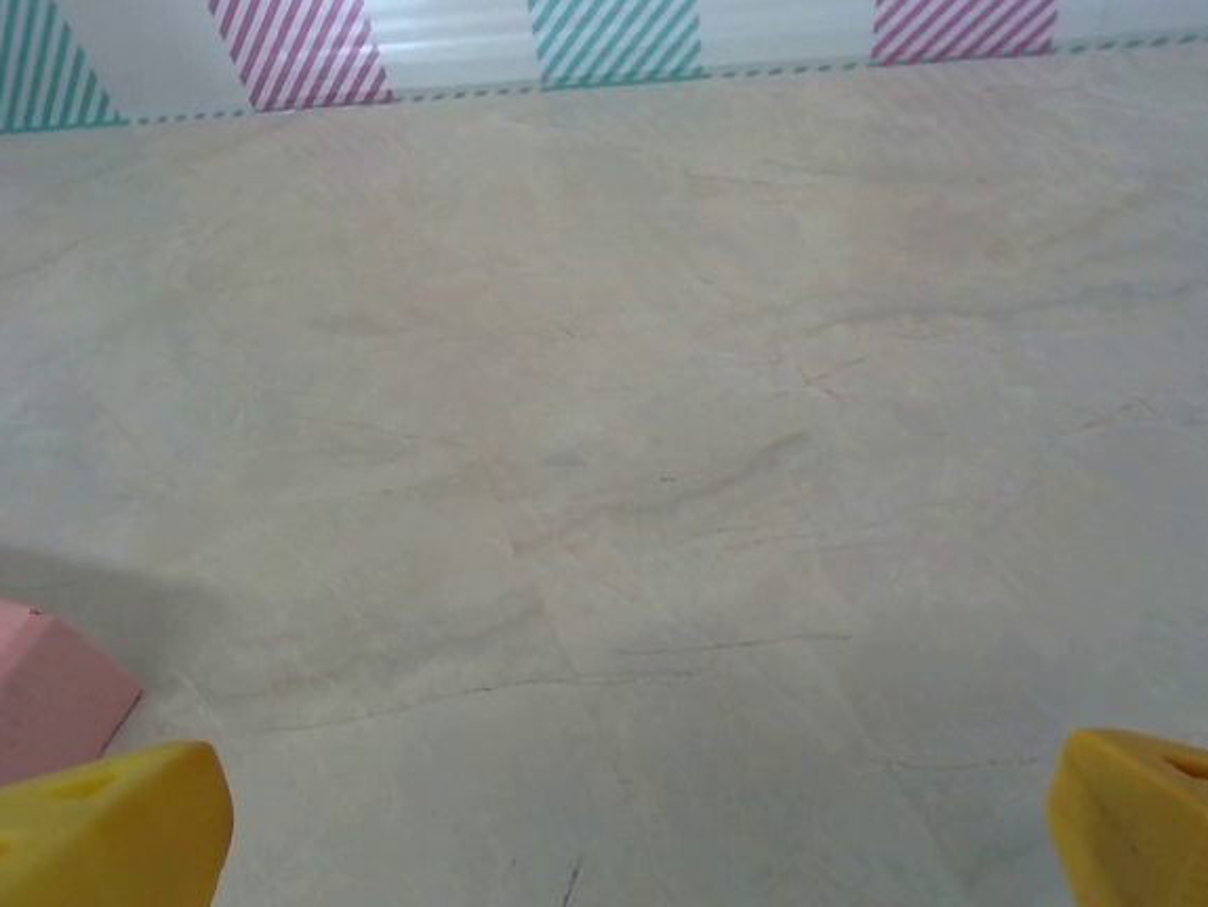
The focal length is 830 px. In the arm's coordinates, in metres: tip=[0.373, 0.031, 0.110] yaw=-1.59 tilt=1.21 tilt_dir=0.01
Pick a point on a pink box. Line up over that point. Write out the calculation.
Pink box: at (47, 699)
Spot straight below the gripper: below the picture
Offset right in the picture ≈ -0.148 m
Offset up in the picture ≈ 0.057 m
Picture right, in the arm's axes = (cos(yaw), sin(yaw)) = (cos(-1.59), sin(-1.59)) = (-0.019, -1.000)
Picture up, in the arm's axes = (-sin(yaw), cos(yaw)) = (1.000, -0.019)
Move = offset right * picture right + offset up * picture up = -0.148 * (-0.019, -1.000) + 0.057 * (1.000, -0.019) = (0.060, 0.147) m
Goal = tip + move = (0.373, 0.031) + (0.060, 0.147) = (0.433, 0.178) m
Length of the move = sqrt(0.060^2 + 0.147^2) = 0.159 m
Lined up to begin with (within 0.02 m)? 0.159 >= 0.02, so no
